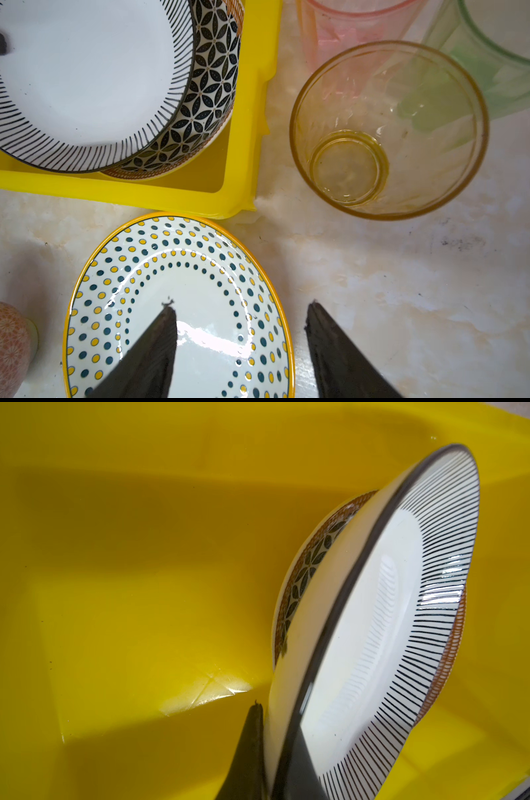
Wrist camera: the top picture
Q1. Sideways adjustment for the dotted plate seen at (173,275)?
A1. Left by 6.4 cm.

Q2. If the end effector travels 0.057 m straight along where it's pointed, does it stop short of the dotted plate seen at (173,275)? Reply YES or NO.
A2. YES.

